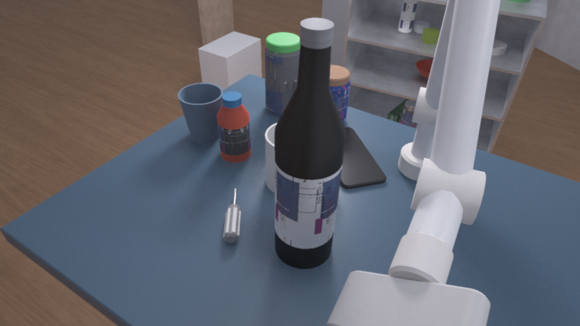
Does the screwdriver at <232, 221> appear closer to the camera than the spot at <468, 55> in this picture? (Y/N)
N
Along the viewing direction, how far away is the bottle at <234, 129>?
65.2 cm
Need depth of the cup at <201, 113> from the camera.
68.4 cm
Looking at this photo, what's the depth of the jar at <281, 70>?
74.3 cm
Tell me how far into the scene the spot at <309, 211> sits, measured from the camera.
46.4 cm
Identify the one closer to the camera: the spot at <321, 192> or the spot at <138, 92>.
the spot at <321, 192>
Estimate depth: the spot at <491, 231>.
58.6 cm
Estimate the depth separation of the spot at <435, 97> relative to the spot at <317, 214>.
10.6 cm
